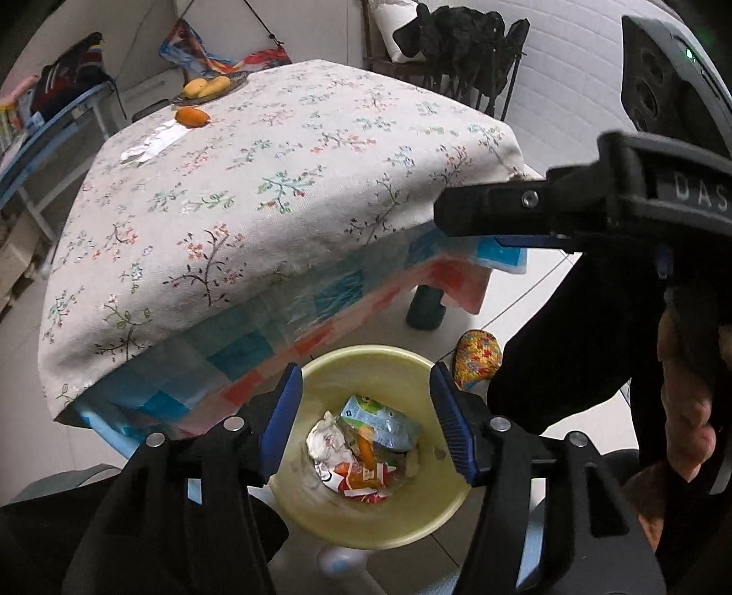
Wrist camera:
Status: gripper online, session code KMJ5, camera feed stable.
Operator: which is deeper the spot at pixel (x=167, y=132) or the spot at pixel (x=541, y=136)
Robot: spot at pixel (x=541, y=136)
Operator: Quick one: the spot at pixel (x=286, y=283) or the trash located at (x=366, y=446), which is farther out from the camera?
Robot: trash located at (x=366, y=446)
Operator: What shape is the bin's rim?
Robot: Round.
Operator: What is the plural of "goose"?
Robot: Geese.
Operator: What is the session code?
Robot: KMJ5
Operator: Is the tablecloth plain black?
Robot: No, it's pale with a floral pattern.
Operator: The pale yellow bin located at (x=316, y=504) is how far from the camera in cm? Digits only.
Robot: 25.6
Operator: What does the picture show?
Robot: A gripper is held over a pale yellow bin with some trash in it, beside a table covered with a floral cloth.
